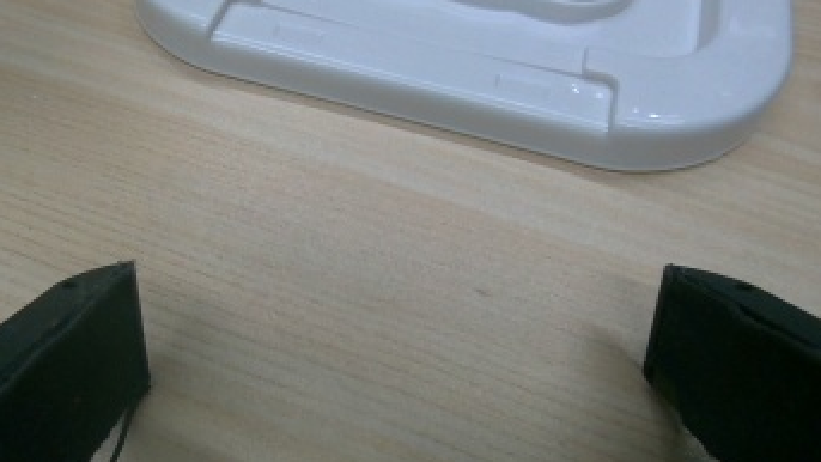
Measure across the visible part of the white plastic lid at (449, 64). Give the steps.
Physical size: about 13.6 cm
Endpoints: (199, 64), (788, 64)
Size in the image = 788 - 199 = 589 px
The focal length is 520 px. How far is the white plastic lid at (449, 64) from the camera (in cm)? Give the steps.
Distance from the camera = focal length * physical size / size in the image = 520 * 13.6 / 589 = 12.0 cm
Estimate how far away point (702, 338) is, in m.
0.07
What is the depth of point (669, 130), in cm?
10.9
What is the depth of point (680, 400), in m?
0.08
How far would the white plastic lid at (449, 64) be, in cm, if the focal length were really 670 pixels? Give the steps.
Distance from the camera = focal length * physical size / size in the image = 670 * 13.6 / 589 = 15.5 cm
